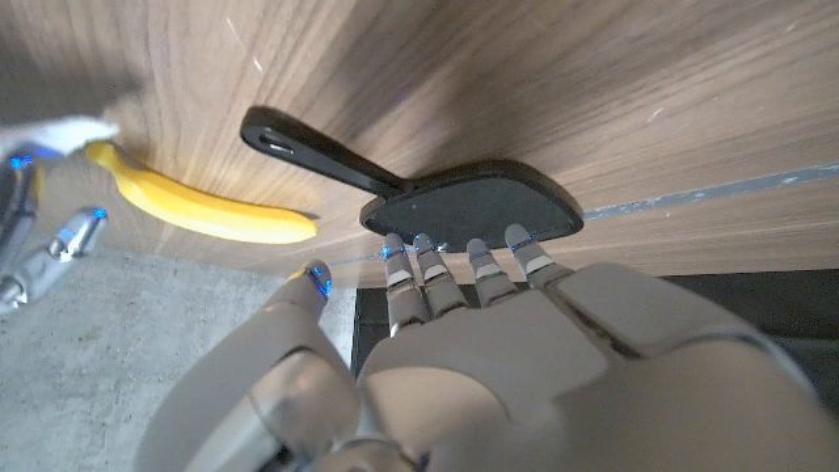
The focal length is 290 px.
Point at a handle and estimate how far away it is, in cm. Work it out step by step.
Position in the image: (281, 137)
Edges: (242, 120), (405, 188)
Size in pixels = √((405 - 242)² + (188 - 120)²) = 177 px
Real size ≈ 11.3 cm
Distance = focal length × real size / size in pixels = 290 × 11.3 / 177 = 18.5 cm
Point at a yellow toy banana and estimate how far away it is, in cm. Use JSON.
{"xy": [226, 218], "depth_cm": 29.5}
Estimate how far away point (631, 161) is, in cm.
17.8
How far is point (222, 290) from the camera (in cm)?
80.5
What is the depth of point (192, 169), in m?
0.25
